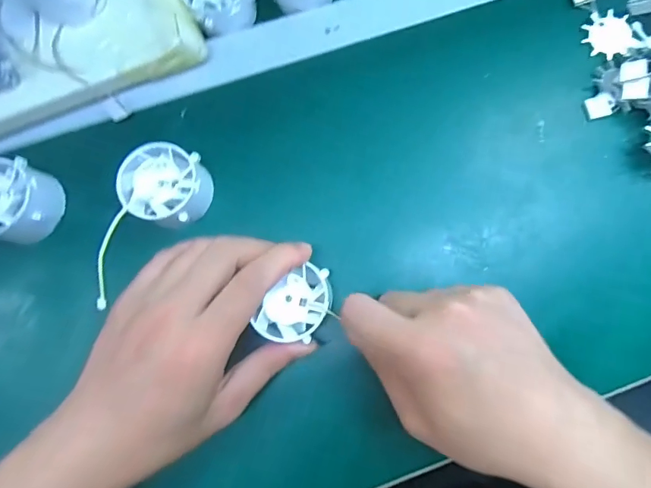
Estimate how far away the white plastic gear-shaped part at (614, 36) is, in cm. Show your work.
Opposite edges: (581, 42), (641, 42)
Physical span ≈ 4.6 cm
Apparent span = 641 - 581 = 60 px
Focal length ≈ 430 px
Distance from the camera = focal length * physical span / apparent span = 430 * 4.6 / 60 = 33.0 cm
